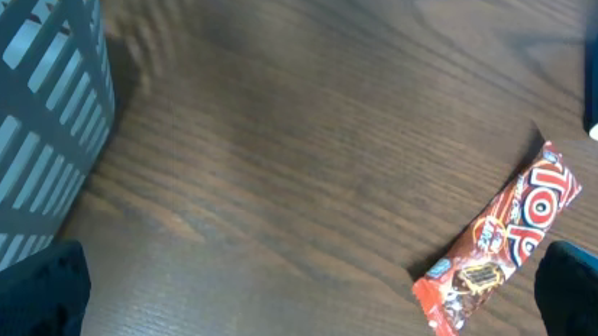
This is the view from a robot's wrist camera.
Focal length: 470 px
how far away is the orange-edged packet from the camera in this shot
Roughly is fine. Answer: 35 centimetres
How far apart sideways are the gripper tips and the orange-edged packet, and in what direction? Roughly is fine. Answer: 14 centimetres to the right
